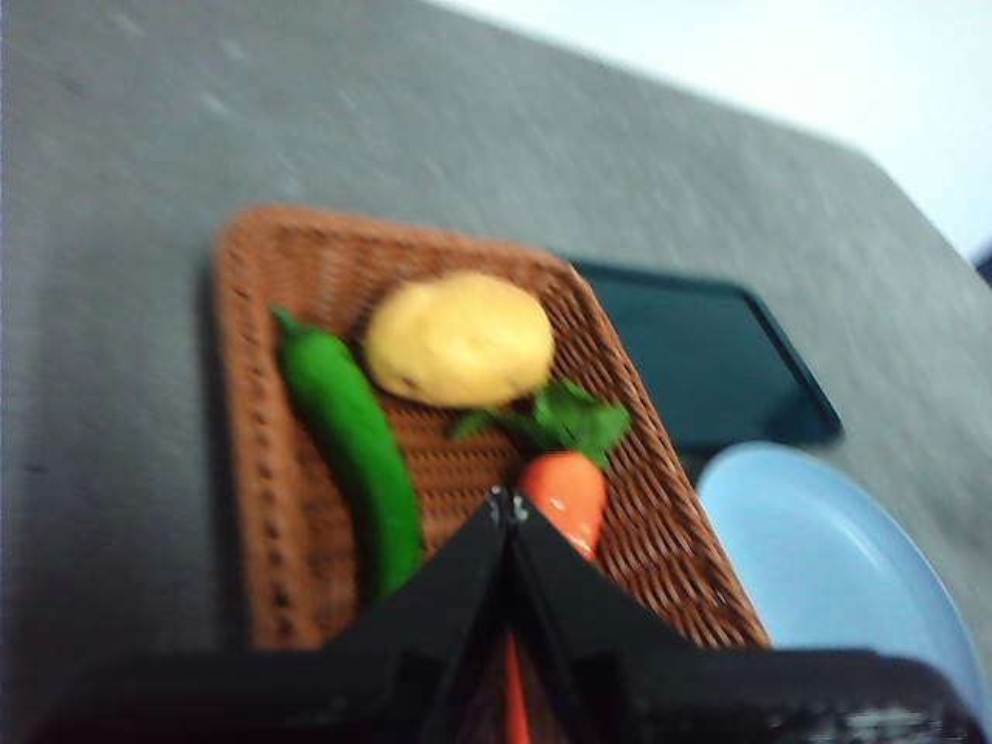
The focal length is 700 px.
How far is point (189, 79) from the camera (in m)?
0.440
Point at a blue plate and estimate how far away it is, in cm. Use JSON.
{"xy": [834, 577], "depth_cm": 43.2}
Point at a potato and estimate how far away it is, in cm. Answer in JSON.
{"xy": [462, 340], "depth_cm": 30.8}
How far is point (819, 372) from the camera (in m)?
0.592
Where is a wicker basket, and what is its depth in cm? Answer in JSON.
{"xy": [321, 264], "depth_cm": 33.1}
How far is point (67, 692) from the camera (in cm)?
22.2
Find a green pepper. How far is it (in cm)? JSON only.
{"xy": [329, 386], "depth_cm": 29.2}
